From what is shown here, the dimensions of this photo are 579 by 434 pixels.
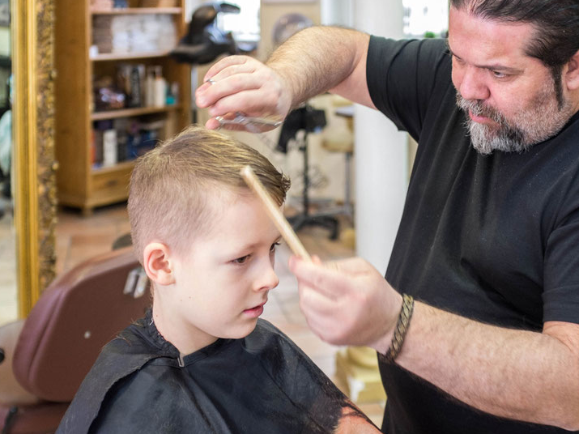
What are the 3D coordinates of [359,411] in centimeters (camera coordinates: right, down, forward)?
(12, 34, 144)

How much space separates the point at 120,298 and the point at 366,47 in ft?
2.96

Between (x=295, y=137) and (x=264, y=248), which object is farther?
(x=295, y=137)

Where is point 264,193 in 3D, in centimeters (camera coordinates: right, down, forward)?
(-3, -3, 103)

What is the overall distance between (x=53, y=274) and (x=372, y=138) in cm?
133

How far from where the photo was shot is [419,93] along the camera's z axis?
1567mm

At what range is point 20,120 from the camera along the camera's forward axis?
2.93 meters

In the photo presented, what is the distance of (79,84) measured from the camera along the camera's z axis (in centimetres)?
582

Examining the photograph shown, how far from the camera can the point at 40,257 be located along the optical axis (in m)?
3.13

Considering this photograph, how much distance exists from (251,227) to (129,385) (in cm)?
31

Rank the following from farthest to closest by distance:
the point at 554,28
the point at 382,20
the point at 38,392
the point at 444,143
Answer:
the point at 382,20
the point at 38,392
the point at 444,143
the point at 554,28

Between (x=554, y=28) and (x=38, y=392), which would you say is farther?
(x=38, y=392)

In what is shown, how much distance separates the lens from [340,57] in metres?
1.61

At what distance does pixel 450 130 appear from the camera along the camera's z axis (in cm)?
146

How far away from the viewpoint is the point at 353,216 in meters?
5.98

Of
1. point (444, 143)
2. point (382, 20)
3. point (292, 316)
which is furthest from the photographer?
point (292, 316)

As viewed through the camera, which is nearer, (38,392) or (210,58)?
(38,392)

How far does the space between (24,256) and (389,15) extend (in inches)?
62.5

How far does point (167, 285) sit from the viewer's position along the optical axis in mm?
1258

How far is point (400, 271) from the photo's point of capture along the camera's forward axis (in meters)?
1.49

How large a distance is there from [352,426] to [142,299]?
3.05 feet

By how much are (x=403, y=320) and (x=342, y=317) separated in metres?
0.12

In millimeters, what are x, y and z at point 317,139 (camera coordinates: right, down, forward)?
(211, -591, 6377)
